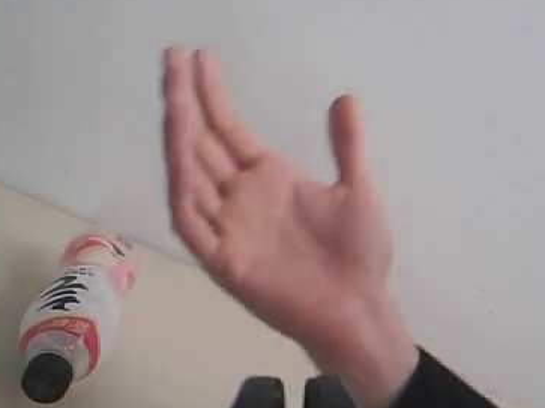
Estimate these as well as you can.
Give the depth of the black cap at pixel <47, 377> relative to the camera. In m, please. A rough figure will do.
0.49 meters.
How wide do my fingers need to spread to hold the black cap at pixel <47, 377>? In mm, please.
30 millimeters.
